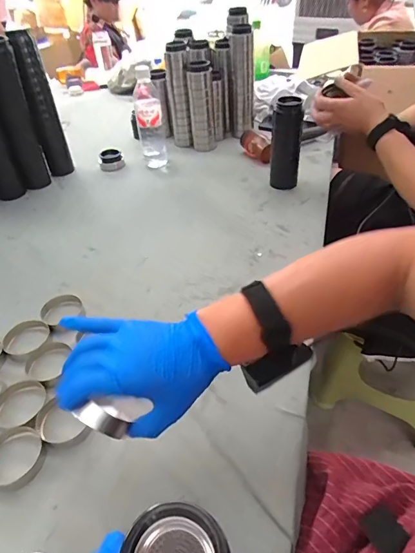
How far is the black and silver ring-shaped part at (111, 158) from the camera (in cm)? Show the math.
Edge pixels: (98, 160), (124, 160)
Physical span ≈ 6.9 cm
Span in pixels = 124 - 98 = 26 px
Focal length ≈ 380 px
Distance from the camera = focal length · physical span / span in pixels = 380 · 6.9 / 26 = 100.8 cm
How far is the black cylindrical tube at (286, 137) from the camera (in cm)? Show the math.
Edge pixels: (289, 95), (282, 190)
Physical span ≈ 20.9 cm
Span in pixels = √((289 - 282)² + (190 - 95)²) = 95 px
Distance from the camera = focal length · physical span / span in pixels = 380 · 20.9 / 95 = 83.6 cm
